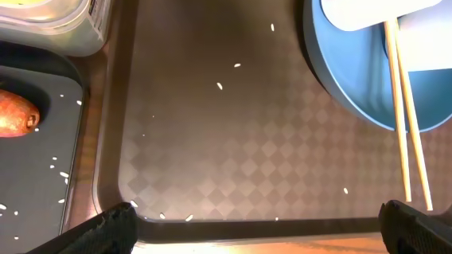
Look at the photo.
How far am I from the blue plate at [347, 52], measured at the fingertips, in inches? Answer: ~8.7 inches.
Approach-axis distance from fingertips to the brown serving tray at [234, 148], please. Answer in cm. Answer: ~12.1 centimetres.
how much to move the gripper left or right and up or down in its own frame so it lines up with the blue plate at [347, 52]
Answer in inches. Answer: 3.7 inches to the right, 0.8 inches up.
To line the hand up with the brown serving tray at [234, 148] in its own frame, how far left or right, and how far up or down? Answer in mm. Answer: 19 millimetres to the left, 45 millimetres down.
